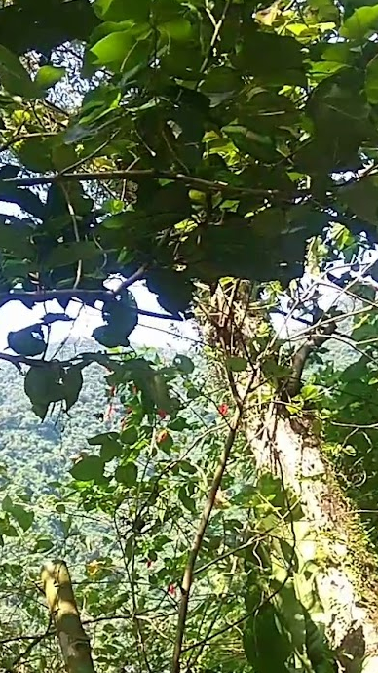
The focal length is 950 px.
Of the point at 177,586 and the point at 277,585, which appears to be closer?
the point at 277,585

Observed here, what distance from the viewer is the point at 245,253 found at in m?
0.87

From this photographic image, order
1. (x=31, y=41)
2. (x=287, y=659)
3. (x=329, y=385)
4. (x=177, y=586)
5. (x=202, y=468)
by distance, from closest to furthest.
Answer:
(x=31, y=41) → (x=287, y=659) → (x=177, y=586) → (x=202, y=468) → (x=329, y=385)

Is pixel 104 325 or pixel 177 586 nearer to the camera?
pixel 104 325

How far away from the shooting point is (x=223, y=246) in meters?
0.87

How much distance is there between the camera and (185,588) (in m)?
1.16

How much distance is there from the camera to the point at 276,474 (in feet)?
7.69

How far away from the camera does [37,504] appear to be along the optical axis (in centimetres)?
250

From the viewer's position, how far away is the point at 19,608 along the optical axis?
81.1 inches

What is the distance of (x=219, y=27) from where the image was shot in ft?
2.25

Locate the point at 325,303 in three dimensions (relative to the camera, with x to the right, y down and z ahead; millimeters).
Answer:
(237, -52, 1712)

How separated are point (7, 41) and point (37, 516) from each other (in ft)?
6.28

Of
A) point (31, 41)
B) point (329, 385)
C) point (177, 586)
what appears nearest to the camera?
point (31, 41)

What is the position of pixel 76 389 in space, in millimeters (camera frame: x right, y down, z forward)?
(-97, 46, 818)

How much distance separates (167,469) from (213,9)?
1147 mm

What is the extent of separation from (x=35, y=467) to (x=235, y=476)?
2.14 feet

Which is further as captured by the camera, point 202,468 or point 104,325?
point 202,468

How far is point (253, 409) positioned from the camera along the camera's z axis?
2257mm

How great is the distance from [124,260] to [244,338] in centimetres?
84

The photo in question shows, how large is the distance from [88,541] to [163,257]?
167 centimetres

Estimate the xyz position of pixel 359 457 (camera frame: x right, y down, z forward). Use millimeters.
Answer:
(585, 421, 3301)

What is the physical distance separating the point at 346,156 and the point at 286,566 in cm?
82

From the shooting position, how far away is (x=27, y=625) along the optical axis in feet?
6.79
